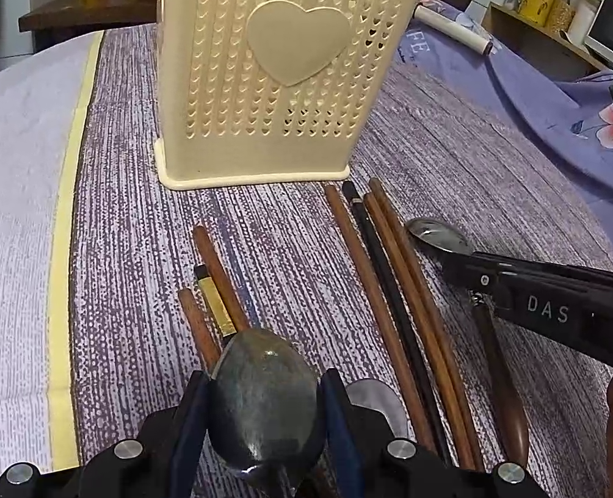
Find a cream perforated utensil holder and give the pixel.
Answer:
(280, 55)

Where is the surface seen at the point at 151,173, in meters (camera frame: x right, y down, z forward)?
(-0.098, -0.051, 0.223)

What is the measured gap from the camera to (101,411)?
0.12 m

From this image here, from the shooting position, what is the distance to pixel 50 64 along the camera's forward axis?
31.2 cm

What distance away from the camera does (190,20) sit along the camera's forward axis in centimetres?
14.4

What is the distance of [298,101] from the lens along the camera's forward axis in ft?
0.67

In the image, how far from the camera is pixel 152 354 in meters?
0.14

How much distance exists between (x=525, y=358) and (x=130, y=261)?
23.3 cm

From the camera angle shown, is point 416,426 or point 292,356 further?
point 416,426

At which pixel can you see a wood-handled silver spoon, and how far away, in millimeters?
(439, 235), 241 millimeters

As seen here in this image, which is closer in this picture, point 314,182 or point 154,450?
point 154,450

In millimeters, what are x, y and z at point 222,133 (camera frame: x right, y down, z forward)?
(-47, -67, 204)

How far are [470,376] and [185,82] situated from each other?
0.21m

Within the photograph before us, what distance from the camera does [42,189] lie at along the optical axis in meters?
0.19

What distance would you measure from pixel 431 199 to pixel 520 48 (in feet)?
4.19

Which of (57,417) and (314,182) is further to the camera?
(314,182)

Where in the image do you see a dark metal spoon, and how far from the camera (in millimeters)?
(264,396), 105 millimeters

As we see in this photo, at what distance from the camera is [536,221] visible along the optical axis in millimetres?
313

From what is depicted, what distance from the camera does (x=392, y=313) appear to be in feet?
0.63

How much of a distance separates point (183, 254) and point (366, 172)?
0.516 feet
